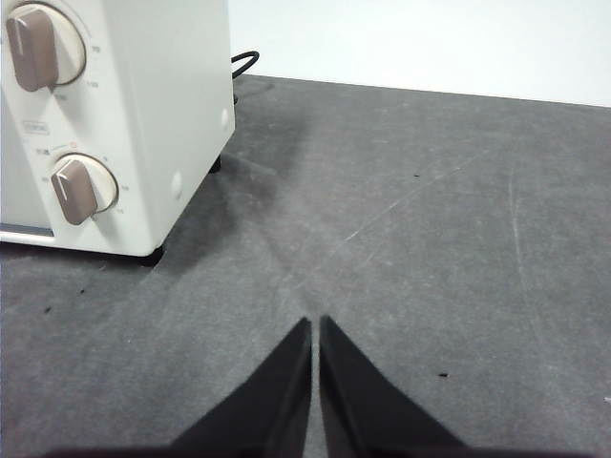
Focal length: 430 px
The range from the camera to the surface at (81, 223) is 26.2 centimeters.
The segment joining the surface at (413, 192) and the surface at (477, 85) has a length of 33.0 centimeters.
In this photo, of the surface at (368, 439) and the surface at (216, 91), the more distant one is the surface at (216, 91).
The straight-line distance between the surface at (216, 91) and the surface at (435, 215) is 21.6 centimeters.
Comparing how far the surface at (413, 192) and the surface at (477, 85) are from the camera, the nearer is the surface at (413, 192).
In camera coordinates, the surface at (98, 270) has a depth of 29.9 centimeters.
